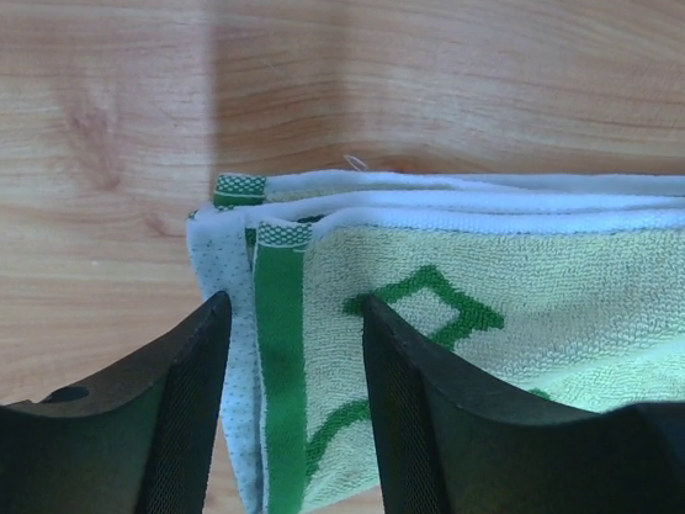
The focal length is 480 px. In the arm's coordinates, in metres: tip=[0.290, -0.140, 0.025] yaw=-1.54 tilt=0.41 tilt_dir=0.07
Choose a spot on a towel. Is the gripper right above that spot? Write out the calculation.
Towel: pixel (546, 279)
Spot straight below the gripper: (295, 312)
Offset right in the image ≈ 0.071 m
Offset up in the image ≈ 0.017 m
Image right, in the arm's axes = (cos(yaw), sin(yaw)) = (cos(-1.54), sin(-1.54)) = (0.031, -1.000)
Image up, in the arm's axes = (-sin(yaw), cos(yaw)) = (1.000, 0.031)
Move = offset right · image right + offset up · image up = 0.071 · (0.031, -1.000) + 0.017 · (1.000, 0.031) = (0.019, -0.070) m
Goal = tip + move = (0.290, -0.140) + (0.019, -0.070) = (0.309, -0.210) m
Distance to move = √(0.019² + (-0.070)²) = 0.073 m
Lined up (within 0.02 m)? 0.073 ≥ 0.02, so no
